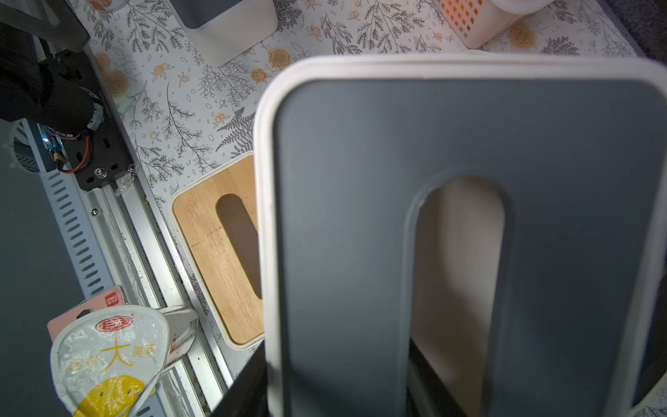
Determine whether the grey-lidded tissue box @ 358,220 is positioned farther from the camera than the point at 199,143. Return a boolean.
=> False
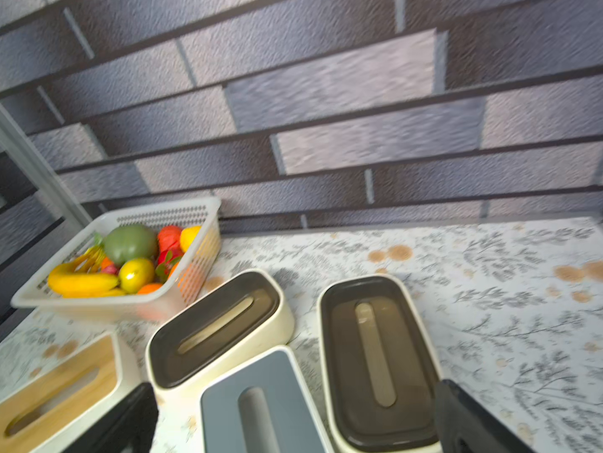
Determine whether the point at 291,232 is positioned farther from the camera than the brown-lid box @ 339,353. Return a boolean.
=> True
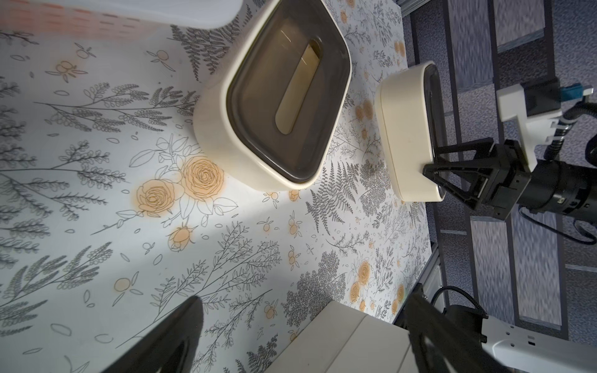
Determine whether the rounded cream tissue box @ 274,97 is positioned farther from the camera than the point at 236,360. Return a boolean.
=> False
